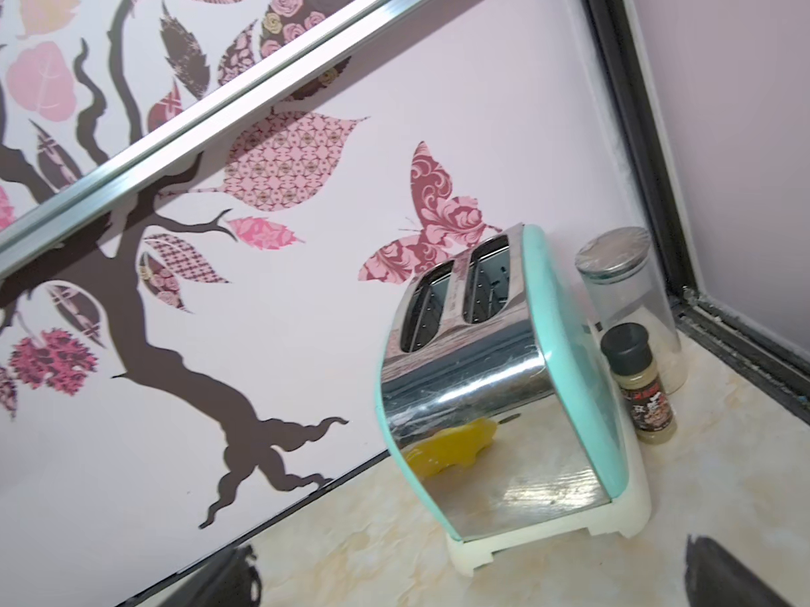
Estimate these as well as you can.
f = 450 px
**Within the frame, could more equal-width items be lined up side by side to the right of the jar near (619, 269) than to its left?**
No.

**Would the centre of the photo get closer to the spice bottle near (627, 352) if the spice bottle near (627, 352) were nudged slightly rightward?**
No.

**After giving the photo a quarter turn to the left, is the gripper above or below the spice bottle near (627, 352)?**
Below.

